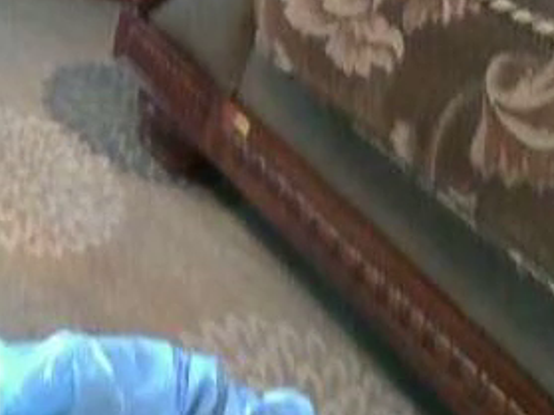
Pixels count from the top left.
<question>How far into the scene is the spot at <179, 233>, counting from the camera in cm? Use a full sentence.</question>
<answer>The spot at <179, 233> has a depth from the camera of 103.7 centimeters.</answer>
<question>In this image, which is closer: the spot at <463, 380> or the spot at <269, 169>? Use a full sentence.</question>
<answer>Of the spot at <463, 380> and the spot at <269, 169>, the lower depth value goes to the spot at <463, 380>.</answer>
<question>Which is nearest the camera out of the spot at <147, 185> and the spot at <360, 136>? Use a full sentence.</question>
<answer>Comparing the spot at <147, 185> and the spot at <360, 136>, the smaller distance from the camera belongs to the spot at <360, 136>.</answer>
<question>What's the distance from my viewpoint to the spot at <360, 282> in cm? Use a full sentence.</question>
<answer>The spot at <360, 282> sits 92.5 centimeters from the camera.</answer>
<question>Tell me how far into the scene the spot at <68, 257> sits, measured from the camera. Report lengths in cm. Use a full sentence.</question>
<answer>The spot at <68, 257> appears at a camera distance of 87.7 centimeters.</answer>
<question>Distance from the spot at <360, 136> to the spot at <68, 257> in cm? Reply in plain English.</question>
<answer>Straight-line distance, the spot at <68, 257> to the spot at <360, 136>: 41.4 centimeters.</answer>
